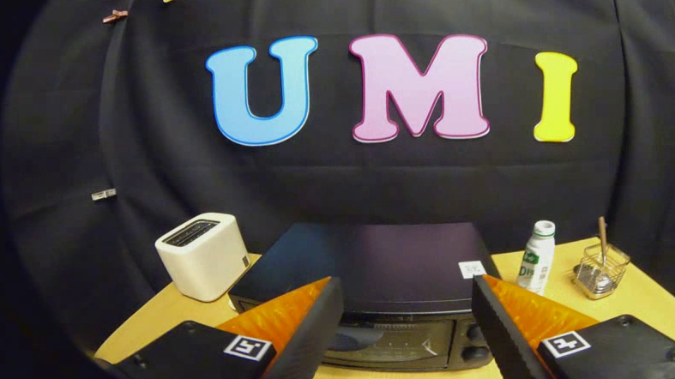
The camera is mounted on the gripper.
### From the camera's viewpoint, is the toaster oven at [376, 288] closer in than the point at [303, 126]?
A: Yes
B: No
A

### So how far away from us is the point at [285, 236] in this picture?
A: 45.2 centimeters
B: 23.9 centimeters
A

### Give the depth of the point at [377, 371] relative to the camera.
A: 31.4 centimeters
B: 17.1 centimeters
A

### What's the length of the vector from the point at [202, 257] to the toaster oven at [376, 288]?
A: 21.4 centimeters
B: 38.5 centimeters
B

### Estimate how far from the lens the point at [202, 257] is.
A: 50.7 centimeters
B: 29.7 centimeters
A

